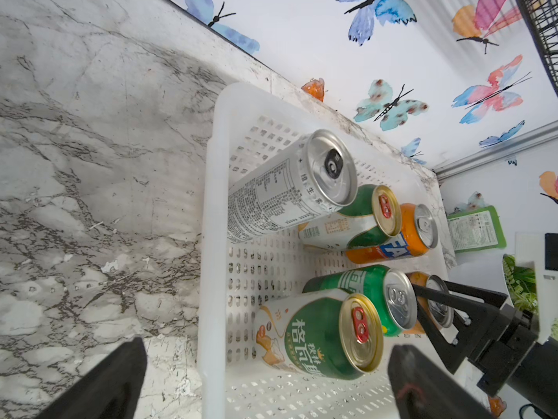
Prompt: How far does the surface at (x=142, y=56) lie from the point of view of this shot?
Response: From where the picture was taken, the surface at (x=142, y=56) is about 27.8 cm away.

Prompt: How much farther than the surface at (x=430, y=215) is the surface at (x=384, y=132) from the camera?
Response: From the viewpoint, the surface at (x=384, y=132) is farther than the surface at (x=430, y=215) by approximately 24.9 cm.

Prompt: Judging by depth only, is the surface at (x=269, y=275) nearer to the viewer than the surface at (x=377, y=353)? Write 1 for yes and 0 for no.
Response: 0

Prompt: Does the surface at (x=402, y=222) sit beyond the 50 cm mark from the camera? Write 1 for yes and 0 for no.
Response: 0

Prompt: What depth does the camera see the surface at (x=526, y=34) at?
Response: The distance from the camera to the surface at (x=526, y=34) comes out to 42.4 cm.

Prompt: how far is it the surface at (x=142, y=56) to the surface at (x=430, y=215)
Response: A string stretched from the surface at (x=142, y=56) to the surface at (x=430, y=215) would measure 38.2 cm.

